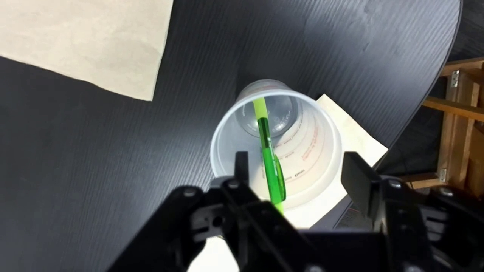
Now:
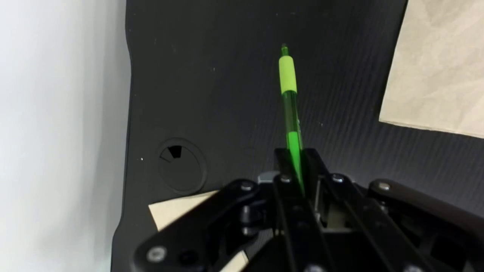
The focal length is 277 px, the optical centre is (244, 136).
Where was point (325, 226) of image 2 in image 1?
on the gripper
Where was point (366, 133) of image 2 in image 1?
out of view
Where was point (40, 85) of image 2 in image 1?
out of view
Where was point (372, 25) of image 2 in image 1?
out of view
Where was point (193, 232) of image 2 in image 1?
on the gripper
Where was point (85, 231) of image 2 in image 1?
out of view
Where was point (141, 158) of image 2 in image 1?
out of view
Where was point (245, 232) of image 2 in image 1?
on the gripper
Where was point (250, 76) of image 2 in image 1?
out of view
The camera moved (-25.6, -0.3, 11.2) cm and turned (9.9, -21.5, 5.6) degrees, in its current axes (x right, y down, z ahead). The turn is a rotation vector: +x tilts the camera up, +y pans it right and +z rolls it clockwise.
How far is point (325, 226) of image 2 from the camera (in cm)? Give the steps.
Same point in image 1: it moves with the camera, so can't triangulate
Depth ~ 12.7 cm
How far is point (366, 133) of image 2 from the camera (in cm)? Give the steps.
Same point in image 1: out of view, so can't triangulate
Depth ~ 24.6 cm
